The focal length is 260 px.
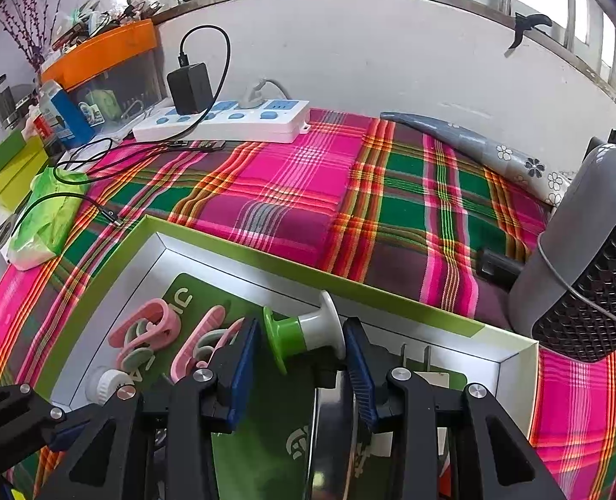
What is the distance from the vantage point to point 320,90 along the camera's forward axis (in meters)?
0.405

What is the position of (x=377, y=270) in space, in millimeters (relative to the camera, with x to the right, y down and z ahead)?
(42, 12, 152)

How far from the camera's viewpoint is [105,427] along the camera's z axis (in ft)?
0.142

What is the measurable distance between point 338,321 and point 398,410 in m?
0.048

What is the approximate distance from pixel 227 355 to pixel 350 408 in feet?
0.192

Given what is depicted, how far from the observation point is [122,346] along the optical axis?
0.374ft

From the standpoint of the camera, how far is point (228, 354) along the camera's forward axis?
8.8 cm

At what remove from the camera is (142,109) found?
0.419 m

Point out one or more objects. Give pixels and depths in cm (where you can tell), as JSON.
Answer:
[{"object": "spool", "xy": [300, 333], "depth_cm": 10.9}, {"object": "grey heater", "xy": [590, 246]}, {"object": "box", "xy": [386, 299], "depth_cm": 11.0}, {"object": "white power strip", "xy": [224, 121], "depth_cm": 25.8}, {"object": "plaid cloth", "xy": [300, 187], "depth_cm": 21.4}]

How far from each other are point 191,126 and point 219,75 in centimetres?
26.3

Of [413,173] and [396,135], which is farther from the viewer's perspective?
[396,135]

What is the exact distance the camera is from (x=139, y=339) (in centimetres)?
11.1

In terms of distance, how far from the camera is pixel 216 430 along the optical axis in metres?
0.062

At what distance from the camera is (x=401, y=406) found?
6.6cm

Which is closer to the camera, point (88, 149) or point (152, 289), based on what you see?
point (152, 289)

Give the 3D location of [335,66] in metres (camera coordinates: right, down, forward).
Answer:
(0.049, -0.312, 0.364)

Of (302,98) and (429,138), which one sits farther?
(302,98)

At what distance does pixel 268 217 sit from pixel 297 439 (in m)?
0.138
